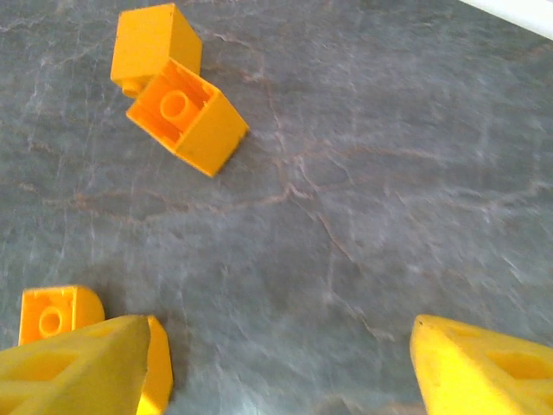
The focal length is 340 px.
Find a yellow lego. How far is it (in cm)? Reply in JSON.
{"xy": [154, 34], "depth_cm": 16.4}
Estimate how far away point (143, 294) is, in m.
0.173
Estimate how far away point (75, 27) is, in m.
0.222
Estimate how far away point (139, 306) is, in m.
0.172
